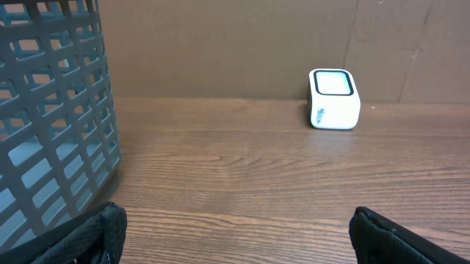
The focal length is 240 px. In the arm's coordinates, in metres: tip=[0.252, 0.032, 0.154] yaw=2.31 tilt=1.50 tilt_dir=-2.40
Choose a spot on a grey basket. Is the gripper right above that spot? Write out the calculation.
Grey basket: at (61, 149)
Spot straight below the gripper: below the picture
Error right in the picture ≈ -0.172 m
Error up in the picture ≈ 0.129 m
Picture right, in the arm's axes = (cos(yaw), sin(yaw)) = (cos(2.31), sin(2.31)) = (-0.674, 0.739)
Picture up, in the arm's axes = (-sin(yaw), cos(yaw)) = (-0.739, -0.674)
Move = error right × picture right + error up × picture up = -0.172 × (-0.674, 0.739) + 0.129 × (-0.739, -0.674) = (0.021, -0.214) m
New position = tip + move = (0.252, 0.032) + (0.021, -0.214) = (0.273, -0.182) m
Length of the move = √(0.021² + (-0.214)²) = 0.215 m
Lined up (within 0.02 m)? 0.215 ≥ 0.02, so no
